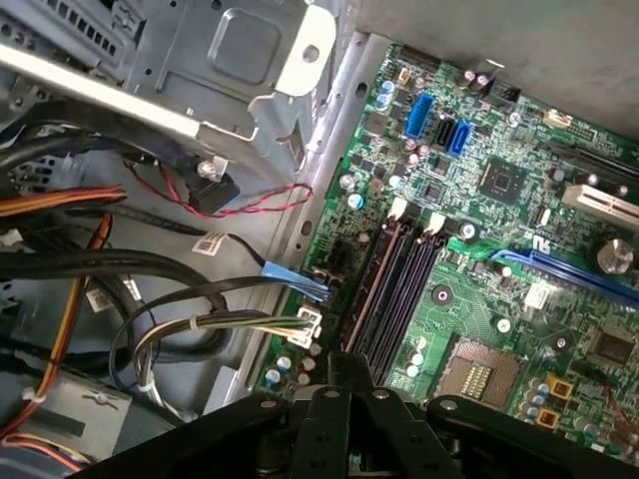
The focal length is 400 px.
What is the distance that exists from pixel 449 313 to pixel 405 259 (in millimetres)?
42

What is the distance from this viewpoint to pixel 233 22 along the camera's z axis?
22.5 cm

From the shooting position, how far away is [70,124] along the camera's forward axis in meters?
0.128

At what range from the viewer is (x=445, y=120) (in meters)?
0.208

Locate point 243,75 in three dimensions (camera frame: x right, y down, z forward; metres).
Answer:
(-0.045, -0.098, 0.228)

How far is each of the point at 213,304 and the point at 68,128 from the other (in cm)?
11.2

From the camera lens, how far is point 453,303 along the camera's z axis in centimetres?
22.4

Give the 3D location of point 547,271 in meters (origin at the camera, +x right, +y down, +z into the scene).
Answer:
(0.125, 0.016, 0.216)

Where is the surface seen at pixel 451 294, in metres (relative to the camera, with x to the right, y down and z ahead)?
(0.074, 0.029, 0.222)

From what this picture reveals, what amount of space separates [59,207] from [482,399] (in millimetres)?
240

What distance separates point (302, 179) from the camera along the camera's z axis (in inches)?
9.01

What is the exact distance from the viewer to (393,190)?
0.714ft

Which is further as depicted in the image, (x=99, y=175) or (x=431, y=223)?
(x=99, y=175)

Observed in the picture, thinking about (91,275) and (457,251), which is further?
(457,251)

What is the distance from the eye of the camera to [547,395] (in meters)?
0.227

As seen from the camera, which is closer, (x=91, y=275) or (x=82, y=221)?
(x=91, y=275)

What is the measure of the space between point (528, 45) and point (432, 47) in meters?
0.049

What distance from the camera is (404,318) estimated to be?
0.714ft

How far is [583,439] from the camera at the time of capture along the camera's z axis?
23.1 cm

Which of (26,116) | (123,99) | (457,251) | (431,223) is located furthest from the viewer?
(457,251)

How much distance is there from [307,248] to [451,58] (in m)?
0.131

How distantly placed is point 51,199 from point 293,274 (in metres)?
0.114

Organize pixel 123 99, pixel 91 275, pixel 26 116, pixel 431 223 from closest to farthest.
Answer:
pixel 123 99 < pixel 26 116 < pixel 91 275 < pixel 431 223
